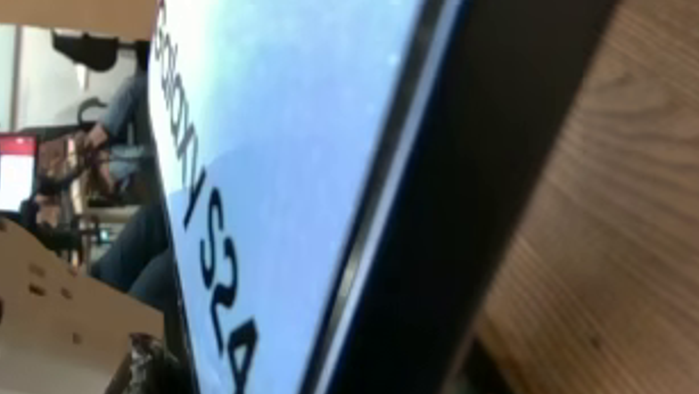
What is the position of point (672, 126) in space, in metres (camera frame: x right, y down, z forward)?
(0.154, -0.036, 0.390)

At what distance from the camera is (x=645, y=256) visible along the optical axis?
40.7 centimetres

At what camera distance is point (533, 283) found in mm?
478

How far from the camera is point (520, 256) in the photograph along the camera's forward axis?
0.493 meters

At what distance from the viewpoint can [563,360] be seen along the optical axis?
45.7 cm

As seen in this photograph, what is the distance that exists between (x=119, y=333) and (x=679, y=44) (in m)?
0.297

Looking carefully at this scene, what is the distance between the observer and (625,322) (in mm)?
417

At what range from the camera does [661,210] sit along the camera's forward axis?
0.396 meters

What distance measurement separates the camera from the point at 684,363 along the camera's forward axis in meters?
0.386

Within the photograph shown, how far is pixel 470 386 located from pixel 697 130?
21.0 cm

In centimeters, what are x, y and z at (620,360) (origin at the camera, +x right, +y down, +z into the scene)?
(13.5, 8.2, 42.1)

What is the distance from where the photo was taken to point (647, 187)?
0.404 m

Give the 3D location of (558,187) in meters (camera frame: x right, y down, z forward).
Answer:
(0.118, -0.007, 0.461)

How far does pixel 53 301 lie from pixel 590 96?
0.308 meters

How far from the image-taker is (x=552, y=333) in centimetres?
46.4
